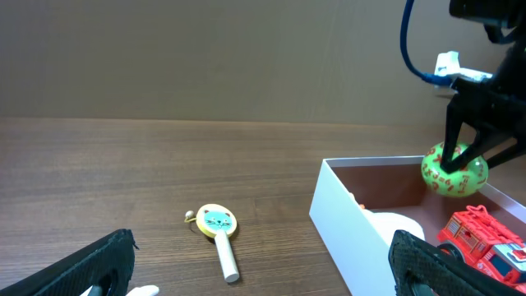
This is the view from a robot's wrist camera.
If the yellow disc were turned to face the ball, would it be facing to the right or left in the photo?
right
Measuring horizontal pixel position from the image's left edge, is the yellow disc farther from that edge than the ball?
no
